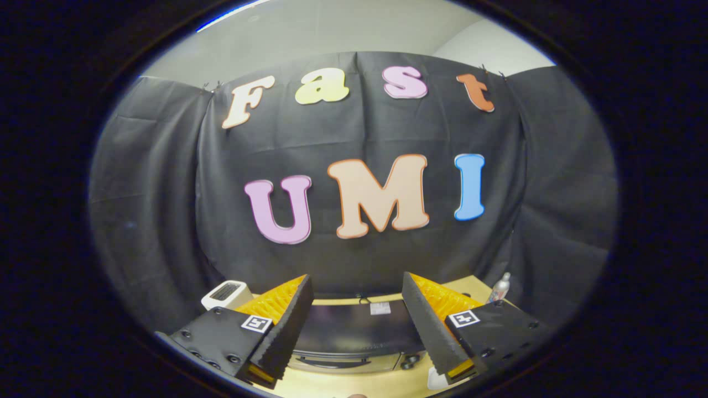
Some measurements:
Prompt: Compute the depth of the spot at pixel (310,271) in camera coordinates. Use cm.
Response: 68.6 centimetres

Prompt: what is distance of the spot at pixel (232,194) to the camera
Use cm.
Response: 63.2 centimetres

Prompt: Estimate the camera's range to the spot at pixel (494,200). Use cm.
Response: 65.6 centimetres

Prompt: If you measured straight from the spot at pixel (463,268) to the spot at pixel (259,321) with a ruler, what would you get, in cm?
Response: 88.9 centimetres

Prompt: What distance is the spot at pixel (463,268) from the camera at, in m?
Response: 0.707 metres

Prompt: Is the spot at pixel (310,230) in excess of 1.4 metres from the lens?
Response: No

